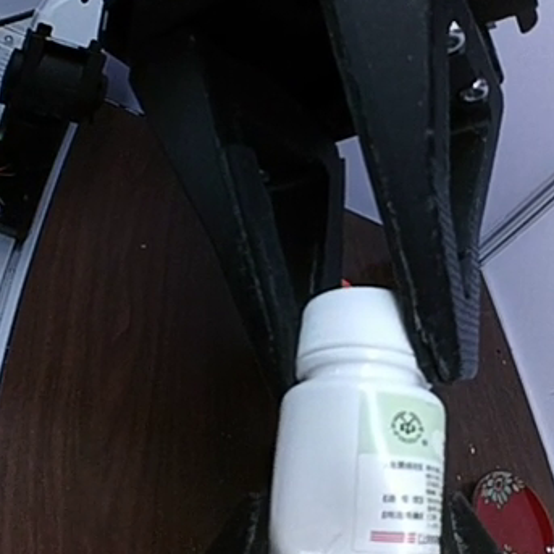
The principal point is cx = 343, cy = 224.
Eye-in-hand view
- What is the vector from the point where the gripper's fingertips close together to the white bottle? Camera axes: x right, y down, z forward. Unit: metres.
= (0.001, -0.025, -0.015)
